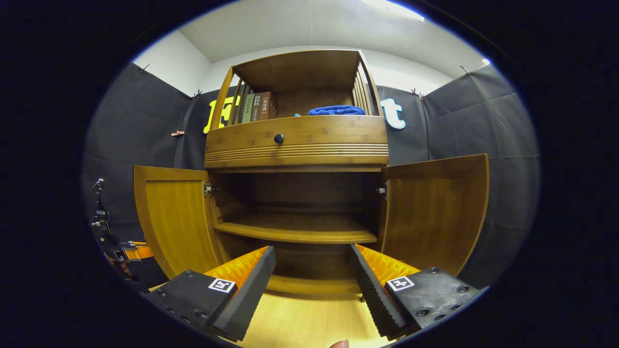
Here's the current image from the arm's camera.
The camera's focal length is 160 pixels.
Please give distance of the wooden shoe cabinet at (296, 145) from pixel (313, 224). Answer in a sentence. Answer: The wooden shoe cabinet at (296, 145) and pixel (313, 224) sit about 34.1 centimetres from each other.
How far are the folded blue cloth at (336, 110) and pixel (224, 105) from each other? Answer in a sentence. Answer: From the folded blue cloth at (336, 110) to pixel (224, 105) it is 85.9 centimetres.
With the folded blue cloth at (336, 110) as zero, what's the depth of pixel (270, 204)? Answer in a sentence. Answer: Seen from the camera, pixel (270, 204) lies further off than the folded blue cloth at (336, 110) by about 33.6 centimetres.
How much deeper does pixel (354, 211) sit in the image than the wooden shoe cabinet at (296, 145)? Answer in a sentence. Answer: How much farther pixel (354, 211) is than the wooden shoe cabinet at (296, 145) from the camera: 37.3 centimetres.
